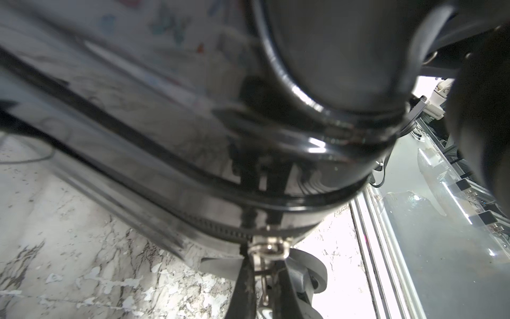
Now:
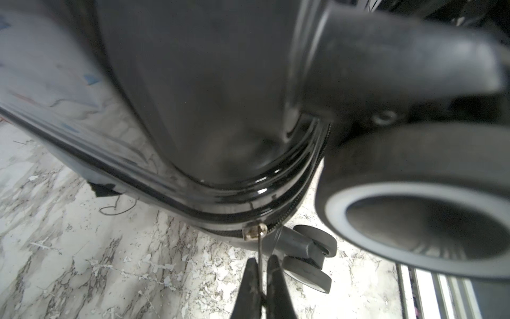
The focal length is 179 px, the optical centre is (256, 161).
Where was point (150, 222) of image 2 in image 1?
[99, 221]
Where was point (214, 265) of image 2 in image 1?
[198, 274]
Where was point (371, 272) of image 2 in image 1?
[346, 267]
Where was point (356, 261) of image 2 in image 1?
[334, 258]
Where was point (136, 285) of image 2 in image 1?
[72, 316]
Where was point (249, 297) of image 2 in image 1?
on the gripper
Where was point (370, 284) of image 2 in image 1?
[347, 278]
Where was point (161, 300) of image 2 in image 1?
out of view
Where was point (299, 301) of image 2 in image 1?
hidden
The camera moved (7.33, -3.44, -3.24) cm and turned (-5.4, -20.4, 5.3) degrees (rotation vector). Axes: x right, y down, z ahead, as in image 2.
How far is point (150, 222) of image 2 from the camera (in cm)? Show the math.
In image 1: (99, 221)
Lens distortion: small
Without the rotation = (99, 221) rotated by (5.4, 20.4, -5.3) degrees = (194, 202)
Parallax in x = 194 - 150 = 44 px
Pixels from centre = 194 - 256 = -62 px
Depth = (focal length * move right - pixels from centre * move ahead) / parallax = (179 * 7.33 - (-62) * (-3.24)) / 44 = (1312.07 - 200.88) / 44 = 1111.19 / 44 = 25.3 cm
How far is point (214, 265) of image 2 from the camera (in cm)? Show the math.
In image 1: (198, 274)
Lens distortion: small, but non-square pixels can throw off triangulation
Depth ~ 23.3 cm
